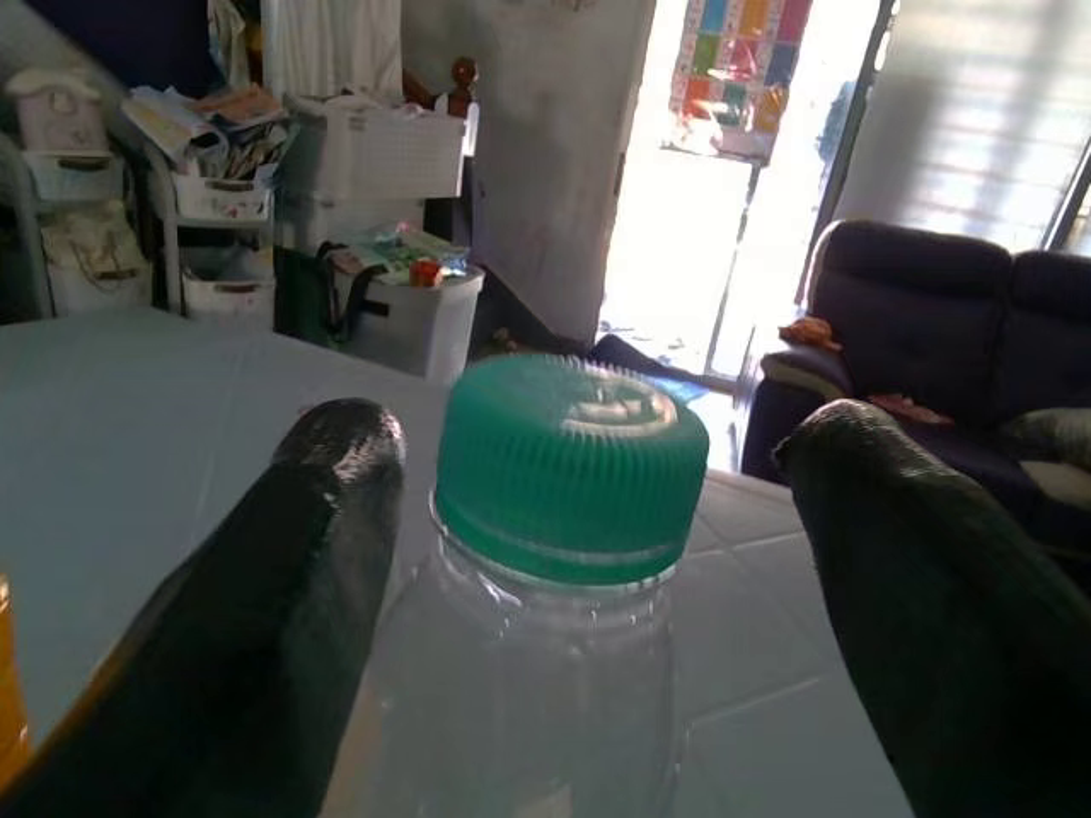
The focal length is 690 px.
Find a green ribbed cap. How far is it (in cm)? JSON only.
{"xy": [573, 471], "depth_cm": 8.0}
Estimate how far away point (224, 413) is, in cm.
55.1
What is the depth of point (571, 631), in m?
0.098
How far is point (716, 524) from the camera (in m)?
0.501
